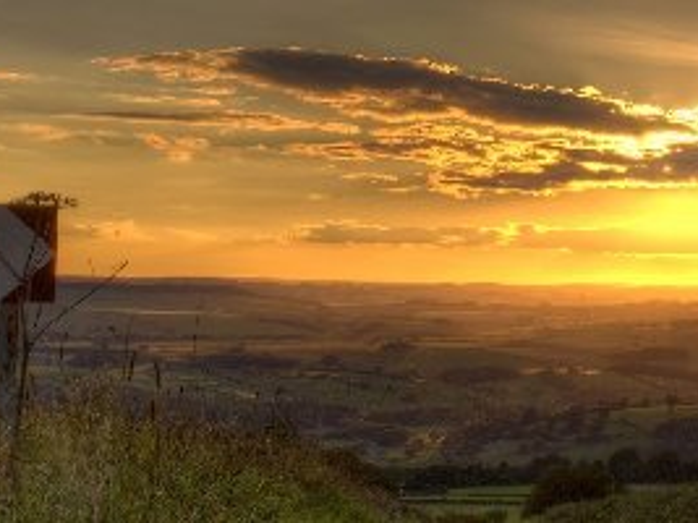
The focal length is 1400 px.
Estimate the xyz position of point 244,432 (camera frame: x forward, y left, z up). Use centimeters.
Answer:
(1382, 103, -169)

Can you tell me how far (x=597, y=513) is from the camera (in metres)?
26.0

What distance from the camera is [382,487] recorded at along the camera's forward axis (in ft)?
66.2

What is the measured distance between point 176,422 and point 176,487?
2792 mm

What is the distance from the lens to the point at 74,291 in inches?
379

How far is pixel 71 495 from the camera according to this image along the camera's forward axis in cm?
748

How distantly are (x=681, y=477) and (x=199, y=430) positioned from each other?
66583 mm

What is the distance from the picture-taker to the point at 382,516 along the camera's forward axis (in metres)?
14.4

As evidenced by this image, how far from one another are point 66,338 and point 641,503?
57.5ft

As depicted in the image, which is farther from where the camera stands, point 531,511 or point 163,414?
point 531,511

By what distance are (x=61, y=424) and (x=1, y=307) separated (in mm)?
979

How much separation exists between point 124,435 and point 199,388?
7.14 feet

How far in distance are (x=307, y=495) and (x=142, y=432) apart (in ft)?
8.40

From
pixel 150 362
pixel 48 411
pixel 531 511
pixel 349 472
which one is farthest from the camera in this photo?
pixel 531 511

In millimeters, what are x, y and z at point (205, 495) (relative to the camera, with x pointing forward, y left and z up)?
(8748, 893, -1457)

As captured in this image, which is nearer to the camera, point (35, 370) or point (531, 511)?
point (35, 370)

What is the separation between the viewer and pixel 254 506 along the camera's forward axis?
9.97 m

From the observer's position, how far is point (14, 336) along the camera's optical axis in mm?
9920

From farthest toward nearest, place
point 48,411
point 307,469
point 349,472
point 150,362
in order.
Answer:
point 349,472 → point 307,469 → point 48,411 → point 150,362

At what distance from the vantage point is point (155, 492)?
7.75 m

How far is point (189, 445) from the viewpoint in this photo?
425 inches

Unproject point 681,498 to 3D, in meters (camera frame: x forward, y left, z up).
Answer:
(23.21, -5.57, -3.97)
